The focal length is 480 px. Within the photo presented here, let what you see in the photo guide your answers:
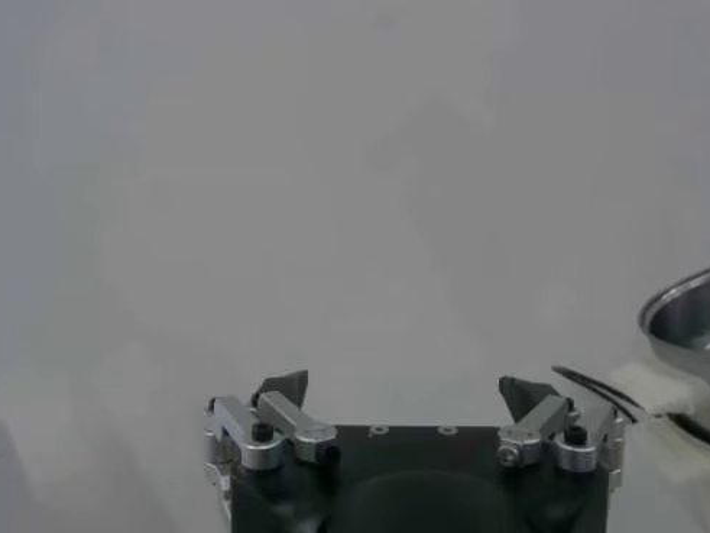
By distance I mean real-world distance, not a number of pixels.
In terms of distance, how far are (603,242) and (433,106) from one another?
29.1 cm

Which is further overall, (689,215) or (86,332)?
(86,332)

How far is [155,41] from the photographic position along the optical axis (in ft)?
2.126

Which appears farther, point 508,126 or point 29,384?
point 29,384

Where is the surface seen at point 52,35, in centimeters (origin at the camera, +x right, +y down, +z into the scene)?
(-40.7, -31.1, 66.0)

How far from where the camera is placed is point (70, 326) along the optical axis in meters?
0.694

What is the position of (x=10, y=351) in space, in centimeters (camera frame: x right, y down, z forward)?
(-49.5, 12.2, 70.6)

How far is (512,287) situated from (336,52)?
1.281ft

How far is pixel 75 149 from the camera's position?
66.9 cm

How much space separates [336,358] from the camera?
0.666m

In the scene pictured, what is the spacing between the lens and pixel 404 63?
24.46 inches

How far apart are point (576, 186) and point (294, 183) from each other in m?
0.376

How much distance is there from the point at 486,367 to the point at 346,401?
0.202 metres

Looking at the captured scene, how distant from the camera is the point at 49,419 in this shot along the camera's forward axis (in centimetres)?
71.2

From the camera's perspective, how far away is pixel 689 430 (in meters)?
0.348

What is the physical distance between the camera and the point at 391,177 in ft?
2.085

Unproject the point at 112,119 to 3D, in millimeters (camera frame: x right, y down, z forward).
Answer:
(-329, -199, 661)

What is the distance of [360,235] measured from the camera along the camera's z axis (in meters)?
0.646

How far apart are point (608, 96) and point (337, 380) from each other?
1.718ft

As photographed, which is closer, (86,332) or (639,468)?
(639,468)

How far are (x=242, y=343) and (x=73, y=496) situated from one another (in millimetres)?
352
